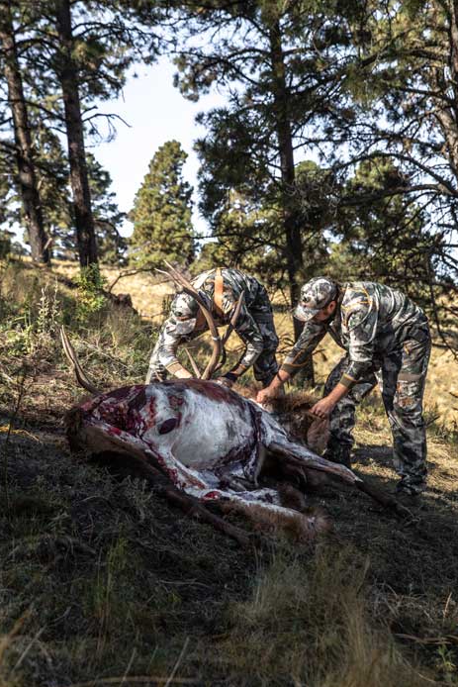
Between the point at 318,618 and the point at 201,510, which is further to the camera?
the point at 201,510

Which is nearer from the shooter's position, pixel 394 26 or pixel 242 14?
pixel 394 26

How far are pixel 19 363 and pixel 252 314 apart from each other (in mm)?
2628

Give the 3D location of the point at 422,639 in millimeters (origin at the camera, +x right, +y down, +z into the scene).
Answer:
(743, 1135, 2492)

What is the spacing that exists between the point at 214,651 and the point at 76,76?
12.6 metres

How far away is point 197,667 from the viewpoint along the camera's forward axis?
7.17 feet

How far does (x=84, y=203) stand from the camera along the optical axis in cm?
1315

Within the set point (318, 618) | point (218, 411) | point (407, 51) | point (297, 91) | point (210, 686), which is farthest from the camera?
point (297, 91)

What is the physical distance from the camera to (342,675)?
202cm

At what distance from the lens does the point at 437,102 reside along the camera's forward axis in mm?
9958

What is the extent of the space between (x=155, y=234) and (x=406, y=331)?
3403cm

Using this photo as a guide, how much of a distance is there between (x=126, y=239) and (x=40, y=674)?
41.6m

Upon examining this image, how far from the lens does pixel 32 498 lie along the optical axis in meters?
3.16

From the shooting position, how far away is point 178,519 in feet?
11.6

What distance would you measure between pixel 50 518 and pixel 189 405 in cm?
135

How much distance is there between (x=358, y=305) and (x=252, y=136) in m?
6.87

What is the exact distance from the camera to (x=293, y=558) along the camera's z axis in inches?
131

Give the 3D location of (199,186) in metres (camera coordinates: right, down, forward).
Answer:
(-0.56, -2.97, 12.23)

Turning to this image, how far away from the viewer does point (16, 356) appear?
7.13 metres

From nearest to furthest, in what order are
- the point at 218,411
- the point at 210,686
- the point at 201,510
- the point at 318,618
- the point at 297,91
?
the point at 210,686
the point at 318,618
the point at 201,510
the point at 218,411
the point at 297,91

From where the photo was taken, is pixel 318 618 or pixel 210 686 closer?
pixel 210 686

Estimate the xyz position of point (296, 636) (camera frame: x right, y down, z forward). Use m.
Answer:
(0.25, 1.09, 2.41)

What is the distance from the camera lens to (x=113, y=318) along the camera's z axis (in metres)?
10.0
